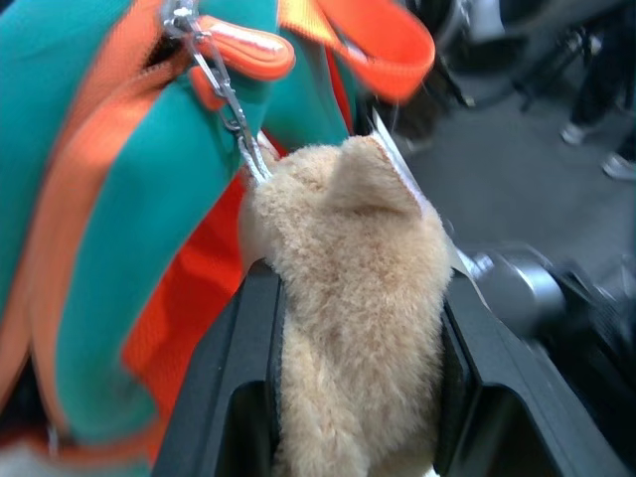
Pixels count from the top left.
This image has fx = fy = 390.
Distance between the spot at pixel [363, 436] and the spot at pixel [401, 409] please
(in inches)
Answer: 0.3 in
Which of the two, the spot at pixel [228, 172] or the spot at pixel [353, 153], is further from the camera?
1: the spot at pixel [228, 172]
2: the spot at pixel [353, 153]
Answer: 1: the spot at pixel [228, 172]
From the spot at pixel [353, 153], how far is the spot at pixel [228, 172]?
1: 3.1 in
2: 1.5 in
3: 0.4 in
4: 0.8 in
Answer: 2: 1.5 in
